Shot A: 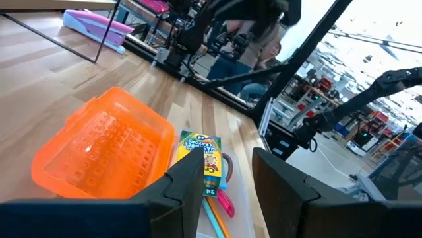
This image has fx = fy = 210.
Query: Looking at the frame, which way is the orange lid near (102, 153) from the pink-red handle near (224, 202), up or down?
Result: up
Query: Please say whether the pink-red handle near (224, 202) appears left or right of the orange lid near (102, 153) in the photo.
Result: right
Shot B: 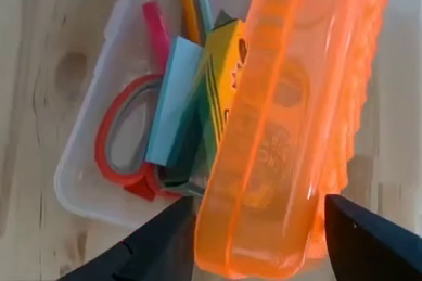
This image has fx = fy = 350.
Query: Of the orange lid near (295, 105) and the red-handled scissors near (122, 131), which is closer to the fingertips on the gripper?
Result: orange lid
